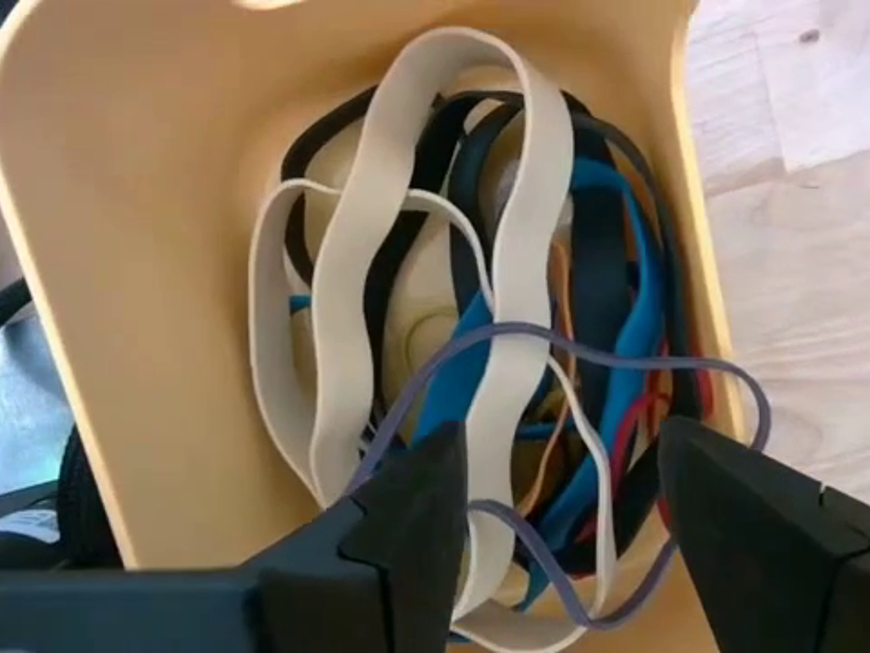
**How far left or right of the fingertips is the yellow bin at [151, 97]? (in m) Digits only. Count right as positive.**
-0.094

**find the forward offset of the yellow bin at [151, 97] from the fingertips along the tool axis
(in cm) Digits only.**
5.2

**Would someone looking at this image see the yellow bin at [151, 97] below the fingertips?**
no

